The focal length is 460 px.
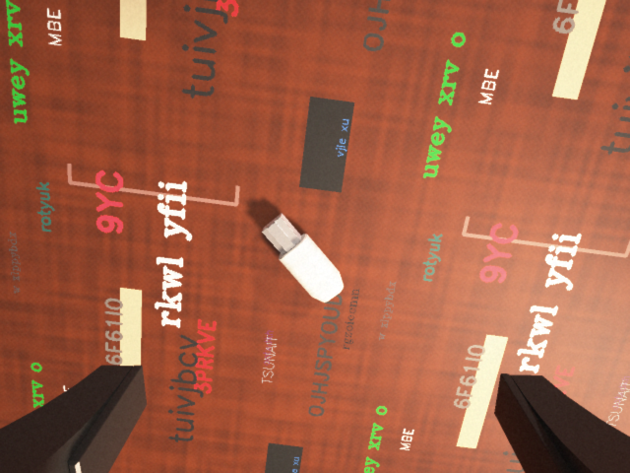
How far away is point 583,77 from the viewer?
20.0 centimetres

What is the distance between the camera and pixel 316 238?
0.225 meters

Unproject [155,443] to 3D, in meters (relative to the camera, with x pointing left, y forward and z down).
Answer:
(0.092, 0.265, 0.120)

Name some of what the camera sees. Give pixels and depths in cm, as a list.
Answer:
- plug (304, 259): 21.4 cm

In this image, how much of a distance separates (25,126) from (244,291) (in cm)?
12.8

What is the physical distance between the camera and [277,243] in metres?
0.216

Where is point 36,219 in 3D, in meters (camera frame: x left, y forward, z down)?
(0.137, 0.226, -0.008)

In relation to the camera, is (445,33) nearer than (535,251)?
Yes

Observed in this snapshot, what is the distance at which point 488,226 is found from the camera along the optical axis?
22.1cm

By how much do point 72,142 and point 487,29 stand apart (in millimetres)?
193

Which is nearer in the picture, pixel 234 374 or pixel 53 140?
pixel 53 140

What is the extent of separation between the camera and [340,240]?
225 mm

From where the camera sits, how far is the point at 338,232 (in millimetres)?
224

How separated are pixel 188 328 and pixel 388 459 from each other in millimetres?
137

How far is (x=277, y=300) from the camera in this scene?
23.6 centimetres

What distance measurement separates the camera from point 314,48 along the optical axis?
0.199m

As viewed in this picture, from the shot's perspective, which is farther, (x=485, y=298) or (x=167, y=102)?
(x=485, y=298)

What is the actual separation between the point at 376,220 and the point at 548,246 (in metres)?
0.085
